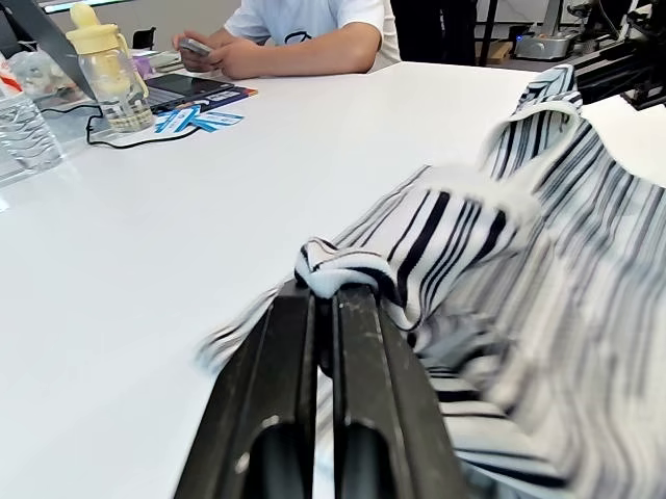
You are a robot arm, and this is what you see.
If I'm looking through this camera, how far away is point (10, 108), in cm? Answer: 40.6
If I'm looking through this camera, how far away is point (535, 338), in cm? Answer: 18.6
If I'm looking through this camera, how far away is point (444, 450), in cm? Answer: 5.2
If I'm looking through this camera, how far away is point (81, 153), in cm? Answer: 51.1
